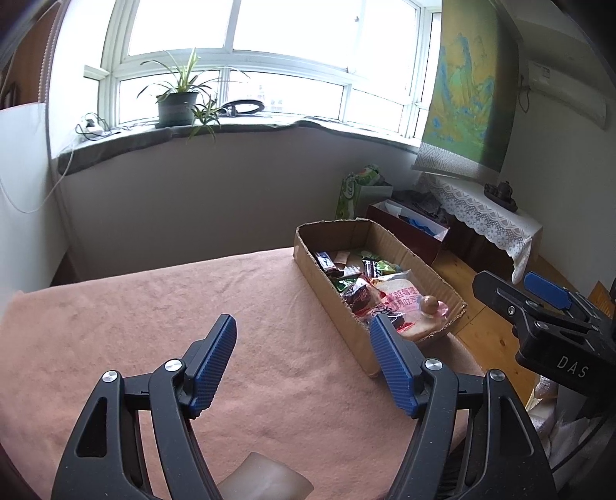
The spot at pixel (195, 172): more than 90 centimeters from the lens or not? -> no
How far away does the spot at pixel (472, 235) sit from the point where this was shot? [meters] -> 1.157 meters
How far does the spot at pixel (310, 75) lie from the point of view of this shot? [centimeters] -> 125.2 centimeters
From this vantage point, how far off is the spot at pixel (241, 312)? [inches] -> 12.2 inches
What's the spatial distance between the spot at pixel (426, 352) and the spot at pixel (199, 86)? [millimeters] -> 869 millimeters
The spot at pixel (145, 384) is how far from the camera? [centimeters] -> 6.3 centimeters
